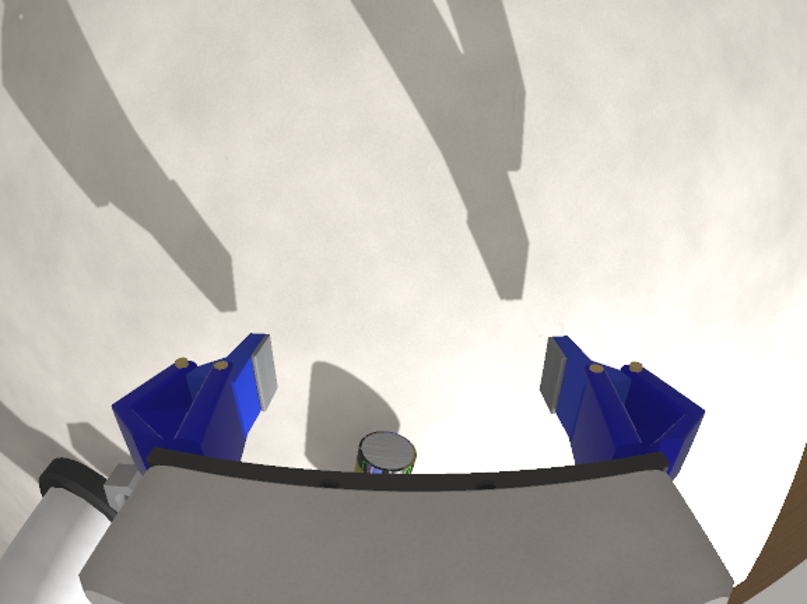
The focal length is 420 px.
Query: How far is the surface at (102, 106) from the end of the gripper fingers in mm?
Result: 165 millimetres
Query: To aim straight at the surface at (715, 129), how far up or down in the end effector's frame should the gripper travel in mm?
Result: up by 96 millimetres
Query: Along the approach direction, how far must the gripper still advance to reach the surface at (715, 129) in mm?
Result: 18 millimetres
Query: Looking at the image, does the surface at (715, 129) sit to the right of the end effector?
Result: yes
